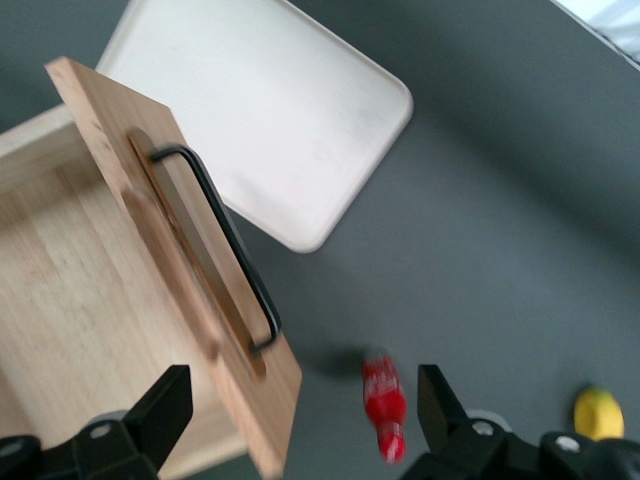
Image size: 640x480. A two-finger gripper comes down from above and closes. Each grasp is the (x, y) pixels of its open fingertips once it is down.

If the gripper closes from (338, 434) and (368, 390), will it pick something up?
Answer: No

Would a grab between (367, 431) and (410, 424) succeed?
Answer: Yes

